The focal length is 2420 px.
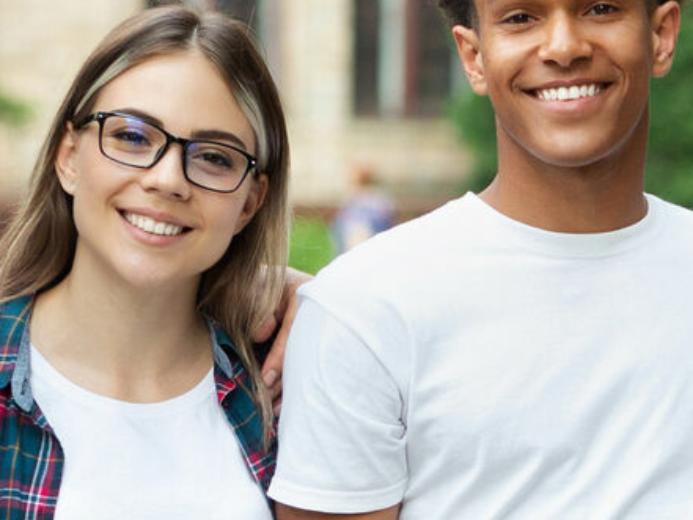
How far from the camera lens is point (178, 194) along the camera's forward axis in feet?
10.5

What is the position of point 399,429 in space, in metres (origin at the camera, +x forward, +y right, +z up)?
(3.09, 0.07, -0.21)

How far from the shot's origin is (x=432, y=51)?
24.7 metres

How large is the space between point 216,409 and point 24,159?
21284 millimetres

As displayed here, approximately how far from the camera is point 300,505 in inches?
121

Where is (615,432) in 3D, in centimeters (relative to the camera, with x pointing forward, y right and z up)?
(306, 34, -22)

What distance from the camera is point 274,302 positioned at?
343 centimetres

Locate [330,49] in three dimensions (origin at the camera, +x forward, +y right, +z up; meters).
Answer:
(24.27, -0.14, 2.09)

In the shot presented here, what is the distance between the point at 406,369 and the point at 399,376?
0.01 meters

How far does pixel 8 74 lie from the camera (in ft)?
79.1

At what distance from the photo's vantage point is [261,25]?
82.3ft

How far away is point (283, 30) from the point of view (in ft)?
79.8

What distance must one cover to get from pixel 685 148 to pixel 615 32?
67.4ft

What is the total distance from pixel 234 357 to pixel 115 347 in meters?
0.17

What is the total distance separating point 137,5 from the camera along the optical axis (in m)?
23.1

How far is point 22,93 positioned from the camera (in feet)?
79.3

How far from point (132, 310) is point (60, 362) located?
115 millimetres

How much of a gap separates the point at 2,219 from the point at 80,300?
2.04 feet
